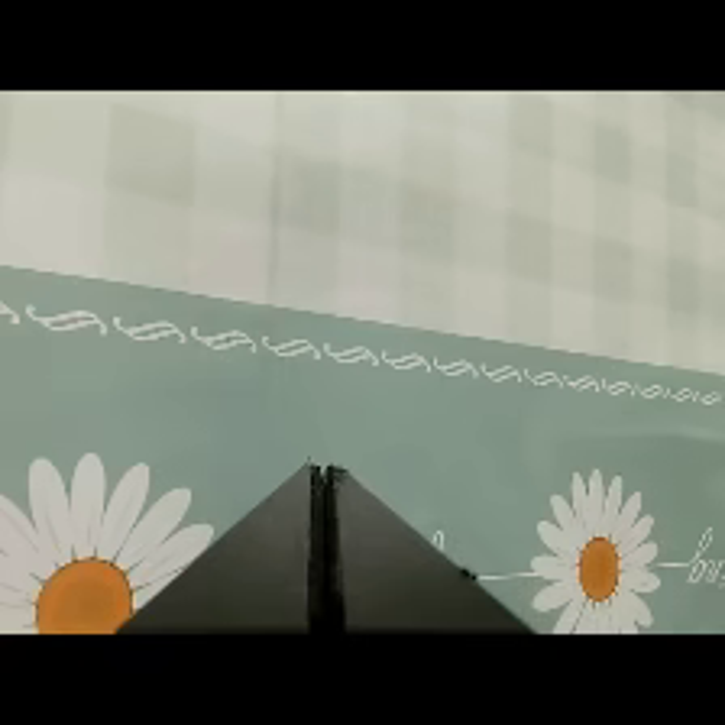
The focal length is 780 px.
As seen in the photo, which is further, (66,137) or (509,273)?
(509,273)

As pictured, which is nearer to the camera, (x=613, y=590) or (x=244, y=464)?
(x=244, y=464)

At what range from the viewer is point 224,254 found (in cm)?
35.4

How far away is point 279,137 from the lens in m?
0.375

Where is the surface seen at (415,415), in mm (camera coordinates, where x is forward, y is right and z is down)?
(408, 41, 21)

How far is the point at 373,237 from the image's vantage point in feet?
1.319

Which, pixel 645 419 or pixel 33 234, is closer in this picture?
pixel 33 234

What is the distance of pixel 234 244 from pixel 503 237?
17.5cm

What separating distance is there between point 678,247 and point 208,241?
1.179 ft

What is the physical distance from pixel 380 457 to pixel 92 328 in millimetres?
156

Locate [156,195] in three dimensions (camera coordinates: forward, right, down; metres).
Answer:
(0.338, -0.079, -0.078)

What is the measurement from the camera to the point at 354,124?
15.74 inches

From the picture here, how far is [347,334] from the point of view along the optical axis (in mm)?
389

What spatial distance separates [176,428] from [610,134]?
1.176ft

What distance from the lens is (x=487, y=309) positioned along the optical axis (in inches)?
17.43

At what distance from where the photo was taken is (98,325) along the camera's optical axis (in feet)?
1.049

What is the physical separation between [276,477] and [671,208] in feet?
1.191

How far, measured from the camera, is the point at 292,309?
37.2cm

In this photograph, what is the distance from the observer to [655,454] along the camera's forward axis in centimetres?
51.7

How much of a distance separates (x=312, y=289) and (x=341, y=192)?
0.054 m

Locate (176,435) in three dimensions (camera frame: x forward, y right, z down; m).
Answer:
(0.334, -0.069, 0.026)
